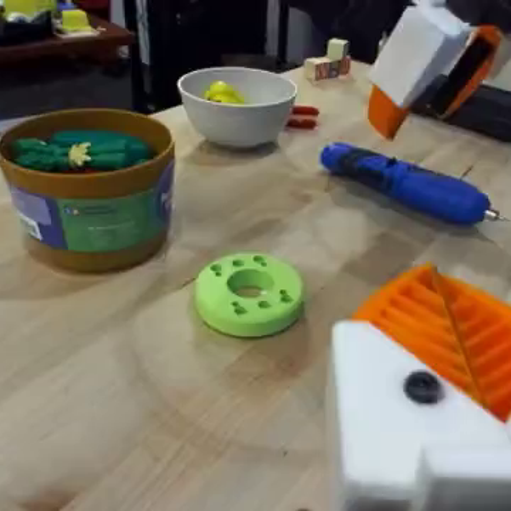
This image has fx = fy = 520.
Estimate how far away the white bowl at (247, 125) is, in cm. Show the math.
Actual size ≈ 12.8 cm
Edges: (185, 107), (291, 107)
Size in the image = 291 - 185 = 106 px
Distance = focal length * actual size / size in the image = 520 * 12.8 / 106 = 62.8 cm
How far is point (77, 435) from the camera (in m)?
0.318
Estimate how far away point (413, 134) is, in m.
0.768
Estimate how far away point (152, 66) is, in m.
2.207
